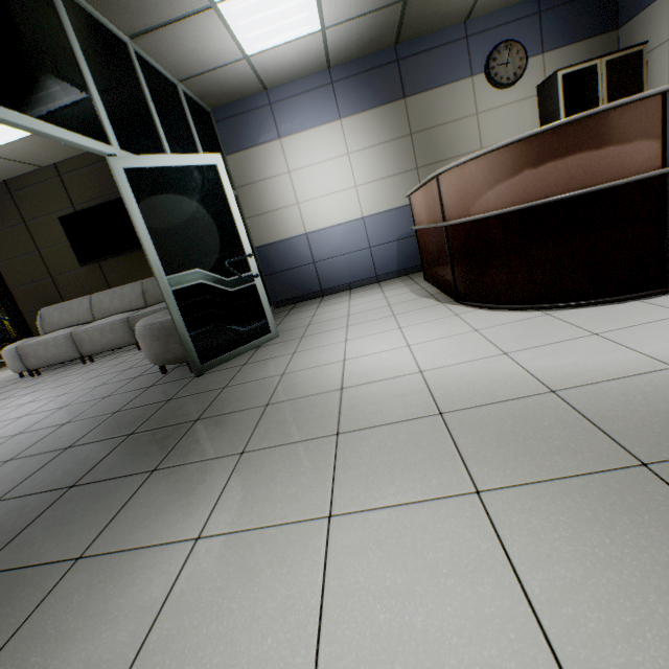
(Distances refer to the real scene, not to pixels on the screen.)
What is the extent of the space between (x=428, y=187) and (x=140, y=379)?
12.1 feet

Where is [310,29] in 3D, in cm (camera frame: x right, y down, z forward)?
(-28, -363, 399)

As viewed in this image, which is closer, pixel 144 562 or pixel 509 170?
pixel 144 562

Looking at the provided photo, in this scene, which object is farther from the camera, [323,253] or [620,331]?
[323,253]

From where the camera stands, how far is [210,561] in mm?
1106

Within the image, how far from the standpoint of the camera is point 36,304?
6.38 metres

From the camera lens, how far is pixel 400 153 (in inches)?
208

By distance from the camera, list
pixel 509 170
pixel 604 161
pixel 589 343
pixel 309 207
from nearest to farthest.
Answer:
pixel 589 343, pixel 604 161, pixel 509 170, pixel 309 207

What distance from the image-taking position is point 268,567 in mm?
1031

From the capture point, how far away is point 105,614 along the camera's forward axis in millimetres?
1024

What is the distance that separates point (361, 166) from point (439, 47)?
1907 millimetres

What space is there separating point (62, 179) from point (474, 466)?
7.51 metres

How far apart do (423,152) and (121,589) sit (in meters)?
5.95

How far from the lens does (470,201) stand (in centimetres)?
264

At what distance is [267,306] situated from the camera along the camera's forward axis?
374 cm

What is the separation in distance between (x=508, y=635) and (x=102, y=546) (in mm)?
1428

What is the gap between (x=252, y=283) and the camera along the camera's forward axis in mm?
3607

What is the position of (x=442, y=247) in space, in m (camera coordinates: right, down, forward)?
(1.10, -0.89, 3.41)

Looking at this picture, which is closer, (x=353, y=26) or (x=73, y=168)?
(x=353, y=26)

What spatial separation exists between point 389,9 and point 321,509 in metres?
5.38

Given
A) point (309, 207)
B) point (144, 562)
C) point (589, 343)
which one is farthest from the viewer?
point (309, 207)

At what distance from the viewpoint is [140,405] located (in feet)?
9.37

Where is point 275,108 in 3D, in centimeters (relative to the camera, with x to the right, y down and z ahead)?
(-92, -352, 520)
